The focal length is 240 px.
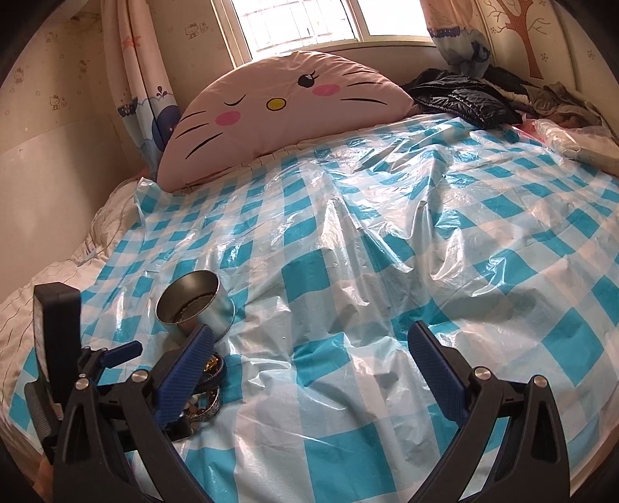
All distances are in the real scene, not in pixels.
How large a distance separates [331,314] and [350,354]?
61mm

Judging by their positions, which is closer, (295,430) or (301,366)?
(295,430)

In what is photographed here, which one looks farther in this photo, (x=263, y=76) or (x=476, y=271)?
(x=263, y=76)

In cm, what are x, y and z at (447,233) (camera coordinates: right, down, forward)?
(16.5, -3.1, 25.4)

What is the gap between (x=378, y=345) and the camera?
198 mm

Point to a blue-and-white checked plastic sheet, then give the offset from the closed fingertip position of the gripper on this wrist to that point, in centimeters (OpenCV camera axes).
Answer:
[348, 240], offset (4.6, -6.0, 16.6)

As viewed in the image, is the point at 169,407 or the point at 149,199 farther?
the point at 149,199

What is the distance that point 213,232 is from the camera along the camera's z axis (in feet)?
1.61

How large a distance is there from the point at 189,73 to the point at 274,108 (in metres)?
0.56

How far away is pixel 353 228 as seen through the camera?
0.30m

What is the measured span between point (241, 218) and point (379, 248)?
0.35 meters

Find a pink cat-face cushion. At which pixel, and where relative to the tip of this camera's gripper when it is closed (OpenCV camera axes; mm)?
(286, 105), offset (-90, -609, 616)

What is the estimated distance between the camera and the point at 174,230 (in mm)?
603

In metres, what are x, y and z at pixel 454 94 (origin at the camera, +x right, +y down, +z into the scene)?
(0.553, -0.632, 0.623)

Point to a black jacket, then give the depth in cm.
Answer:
(464,97), 58.3 cm

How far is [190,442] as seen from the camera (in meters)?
0.14

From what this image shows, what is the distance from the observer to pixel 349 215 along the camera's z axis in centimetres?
32.9

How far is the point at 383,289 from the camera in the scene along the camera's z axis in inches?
9.44

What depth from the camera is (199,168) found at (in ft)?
2.71

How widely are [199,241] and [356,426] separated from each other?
0.48m
